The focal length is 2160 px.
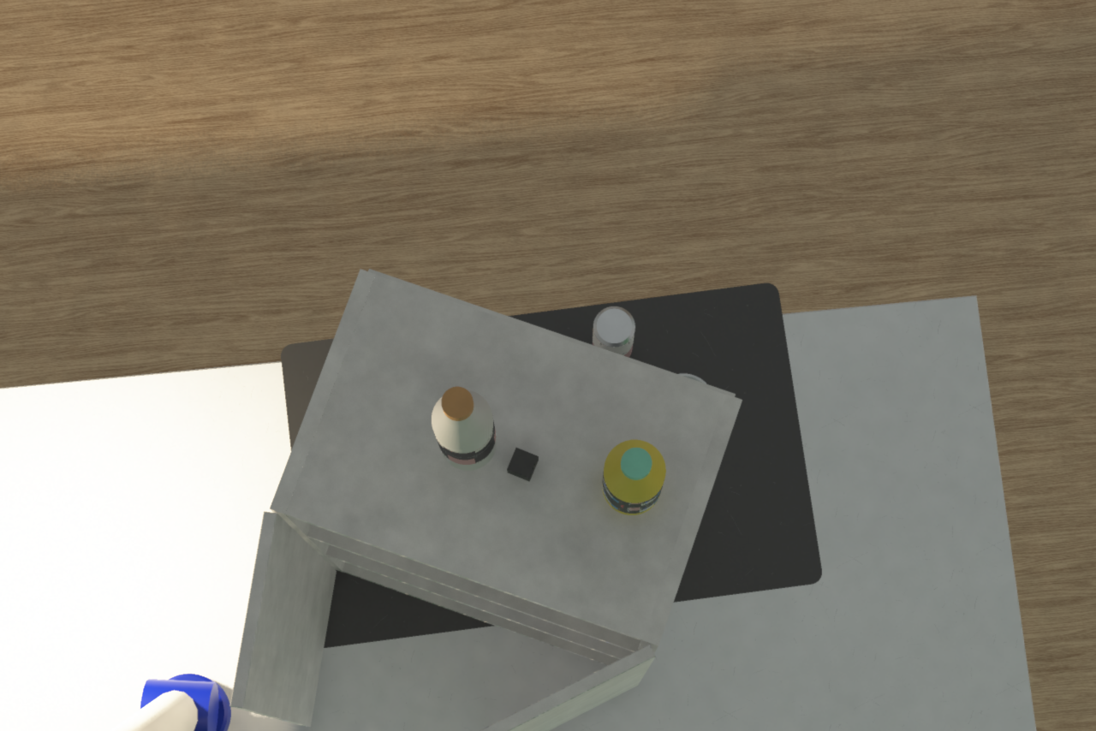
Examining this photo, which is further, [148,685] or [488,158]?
[488,158]

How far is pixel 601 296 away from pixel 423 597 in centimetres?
87.0

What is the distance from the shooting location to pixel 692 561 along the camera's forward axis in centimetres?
280.6

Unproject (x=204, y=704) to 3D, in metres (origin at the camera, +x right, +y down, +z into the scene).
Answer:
(-0.422, 0.417, 2.649)

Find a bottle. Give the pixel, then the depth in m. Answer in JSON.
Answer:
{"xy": [464, 429], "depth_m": 2.069}

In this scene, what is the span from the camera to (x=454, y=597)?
2.593m

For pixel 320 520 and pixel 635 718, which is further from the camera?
pixel 635 718

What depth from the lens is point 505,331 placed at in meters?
2.267

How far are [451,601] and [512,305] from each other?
0.832 metres

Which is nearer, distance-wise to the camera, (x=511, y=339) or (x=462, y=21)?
(x=511, y=339)

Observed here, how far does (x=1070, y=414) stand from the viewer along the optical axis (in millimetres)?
3463

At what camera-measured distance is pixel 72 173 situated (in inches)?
140.06

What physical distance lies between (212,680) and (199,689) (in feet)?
0.314

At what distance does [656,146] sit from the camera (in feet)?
11.670

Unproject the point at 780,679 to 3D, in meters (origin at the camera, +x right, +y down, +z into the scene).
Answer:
(0.299, 0.404, 2.776)

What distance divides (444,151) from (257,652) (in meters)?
1.482

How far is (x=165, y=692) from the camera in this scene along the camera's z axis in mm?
2659

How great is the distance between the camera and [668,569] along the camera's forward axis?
2216 millimetres
